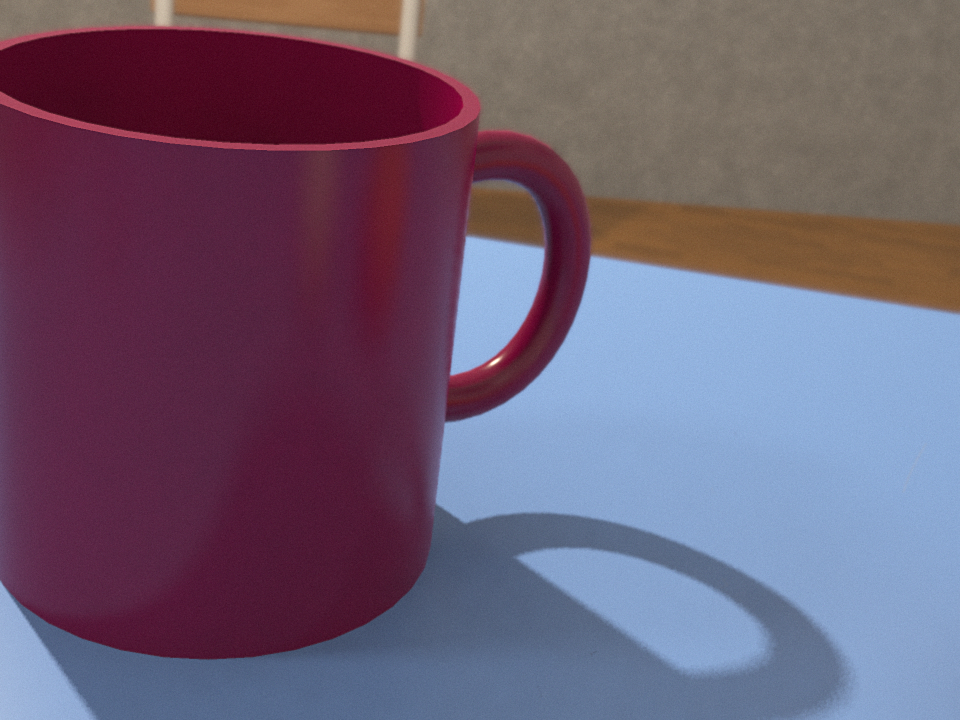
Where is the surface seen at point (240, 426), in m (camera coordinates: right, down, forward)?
(-0.037, 0.010, 0.200)

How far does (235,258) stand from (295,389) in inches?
0.95

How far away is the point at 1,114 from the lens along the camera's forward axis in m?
0.189

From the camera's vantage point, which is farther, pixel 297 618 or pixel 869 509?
pixel 869 509

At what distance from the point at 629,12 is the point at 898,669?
3063 mm

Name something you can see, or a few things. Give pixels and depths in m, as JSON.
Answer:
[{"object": "mug", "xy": [242, 327], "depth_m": 0.193}]

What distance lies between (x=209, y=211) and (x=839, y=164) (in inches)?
133.04

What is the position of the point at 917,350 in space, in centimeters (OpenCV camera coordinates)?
(13.1, -0.3, 38.4)

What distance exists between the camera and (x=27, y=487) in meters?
0.214

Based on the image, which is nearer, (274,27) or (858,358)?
(858,358)

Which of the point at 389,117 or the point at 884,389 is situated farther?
the point at 884,389

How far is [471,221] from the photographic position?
304.3cm

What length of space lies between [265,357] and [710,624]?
0.104m

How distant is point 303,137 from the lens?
0.263 m

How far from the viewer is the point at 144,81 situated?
252 millimetres

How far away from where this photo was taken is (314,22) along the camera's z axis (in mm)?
2015

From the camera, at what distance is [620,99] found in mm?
3238

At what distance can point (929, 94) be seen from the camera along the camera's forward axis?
3.324 m
